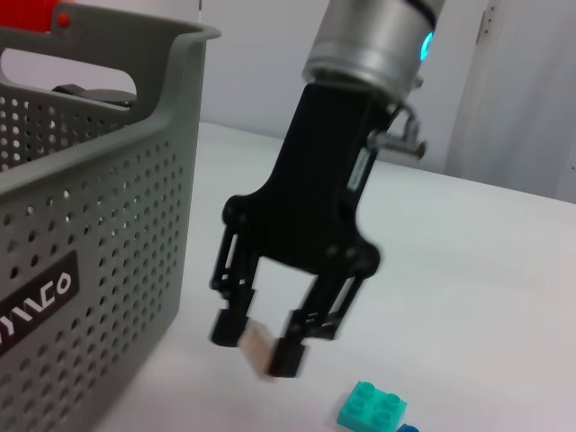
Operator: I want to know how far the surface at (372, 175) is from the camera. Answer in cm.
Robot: about 73.3 centimeters
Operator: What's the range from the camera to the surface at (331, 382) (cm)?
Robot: about 34.6 centimeters
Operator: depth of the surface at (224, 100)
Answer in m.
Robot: about 0.859 meters
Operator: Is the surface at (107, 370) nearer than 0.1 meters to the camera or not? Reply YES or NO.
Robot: NO
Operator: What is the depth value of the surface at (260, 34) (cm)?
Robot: about 80.9 centimeters
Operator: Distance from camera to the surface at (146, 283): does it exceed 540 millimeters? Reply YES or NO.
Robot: NO
